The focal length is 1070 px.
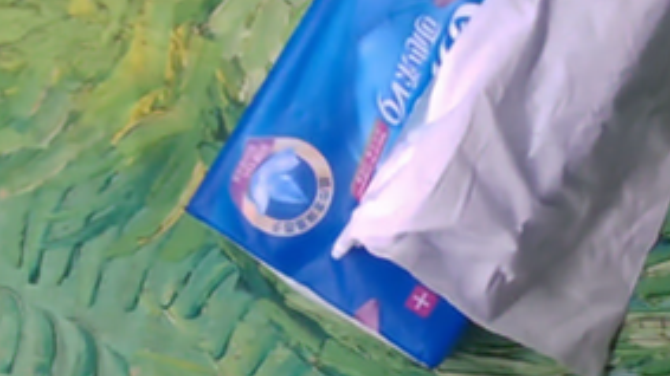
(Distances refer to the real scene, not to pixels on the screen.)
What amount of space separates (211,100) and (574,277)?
14.0 cm

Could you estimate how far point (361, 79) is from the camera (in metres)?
0.333

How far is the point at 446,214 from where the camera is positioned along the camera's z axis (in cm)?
31.2

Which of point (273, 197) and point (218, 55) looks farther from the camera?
point (218, 55)

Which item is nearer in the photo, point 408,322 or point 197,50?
point 408,322

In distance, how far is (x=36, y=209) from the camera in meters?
0.390

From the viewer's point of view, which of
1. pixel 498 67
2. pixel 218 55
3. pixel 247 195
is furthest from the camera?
pixel 218 55

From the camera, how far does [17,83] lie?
1.290 ft

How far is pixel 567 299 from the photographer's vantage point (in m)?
0.348

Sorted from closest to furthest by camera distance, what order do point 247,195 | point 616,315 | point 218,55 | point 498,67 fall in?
point 498,67 → point 247,195 → point 616,315 → point 218,55

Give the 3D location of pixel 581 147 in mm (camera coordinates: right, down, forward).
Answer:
(76, -13, 326)

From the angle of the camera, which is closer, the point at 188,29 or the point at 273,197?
the point at 273,197

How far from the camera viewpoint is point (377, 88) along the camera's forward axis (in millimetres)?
332

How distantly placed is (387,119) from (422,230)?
0.039 m

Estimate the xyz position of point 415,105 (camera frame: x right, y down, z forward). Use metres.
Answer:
(0.024, -0.025, 0.326)

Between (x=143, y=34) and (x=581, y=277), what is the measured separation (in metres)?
0.174

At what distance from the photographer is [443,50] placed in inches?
12.83

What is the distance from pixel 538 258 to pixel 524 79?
0.058 metres

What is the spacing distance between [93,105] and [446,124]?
0.139 m

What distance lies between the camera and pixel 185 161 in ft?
1.260

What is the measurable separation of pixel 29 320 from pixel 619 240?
0.208m

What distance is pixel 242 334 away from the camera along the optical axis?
37.7cm

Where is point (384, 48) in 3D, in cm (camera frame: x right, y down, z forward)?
(1.5, -4.3, 33.3)
